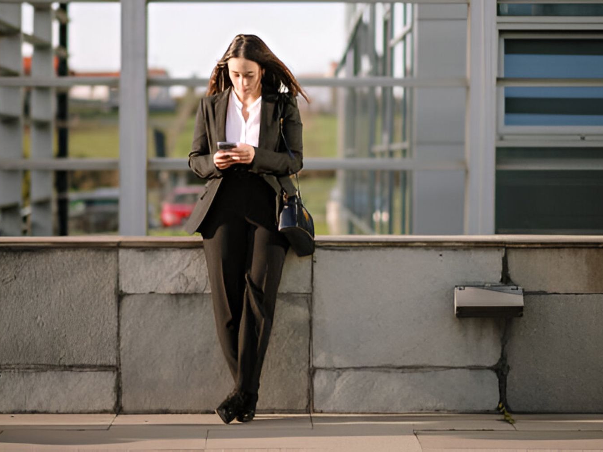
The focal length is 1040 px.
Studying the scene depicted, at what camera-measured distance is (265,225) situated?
5543 millimetres

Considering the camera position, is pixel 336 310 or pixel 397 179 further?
pixel 397 179

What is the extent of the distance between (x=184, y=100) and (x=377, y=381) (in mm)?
62686

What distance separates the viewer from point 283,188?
18.0 feet

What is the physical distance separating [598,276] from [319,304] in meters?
1.59

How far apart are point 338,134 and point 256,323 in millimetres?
23745

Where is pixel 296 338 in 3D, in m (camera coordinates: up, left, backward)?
(-0.63, 0.03, -5.82)

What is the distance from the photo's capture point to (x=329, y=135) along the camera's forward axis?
67.4m

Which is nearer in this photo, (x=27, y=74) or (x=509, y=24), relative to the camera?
(x=509, y=24)

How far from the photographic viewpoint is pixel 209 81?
5724 mm

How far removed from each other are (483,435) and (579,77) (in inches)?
93.6

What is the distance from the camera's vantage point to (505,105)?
637 cm

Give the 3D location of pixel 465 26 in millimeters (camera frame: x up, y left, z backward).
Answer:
(2067, -1693, -10666)

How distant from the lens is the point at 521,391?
587cm

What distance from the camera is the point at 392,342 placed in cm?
585

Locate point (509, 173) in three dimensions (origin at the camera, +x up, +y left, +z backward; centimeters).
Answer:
(32, -128, -633)

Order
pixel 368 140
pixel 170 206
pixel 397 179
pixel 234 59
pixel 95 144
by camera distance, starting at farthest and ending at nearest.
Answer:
1. pixel 95 144
2. pixel 170 206
3. pixel 368 140
4. pixel 397 179
5. pixel 234 59

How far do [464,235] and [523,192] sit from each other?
497mm

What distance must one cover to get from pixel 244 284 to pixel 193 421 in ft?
2.65

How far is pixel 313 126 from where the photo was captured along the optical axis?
219 feet

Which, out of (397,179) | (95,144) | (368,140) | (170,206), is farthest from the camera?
(95,144)

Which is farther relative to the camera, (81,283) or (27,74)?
(27,74)

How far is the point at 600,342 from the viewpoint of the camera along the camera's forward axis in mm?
5855
